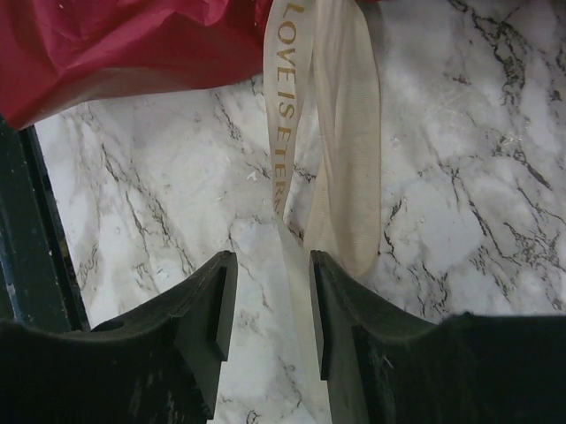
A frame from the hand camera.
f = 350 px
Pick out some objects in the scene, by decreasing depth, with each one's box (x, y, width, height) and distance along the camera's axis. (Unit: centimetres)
red wrapping paper: [0, 0, 272, 128], 14.9 cm
cream ribbon: [264, 0, 117, 424], 14.5 cm

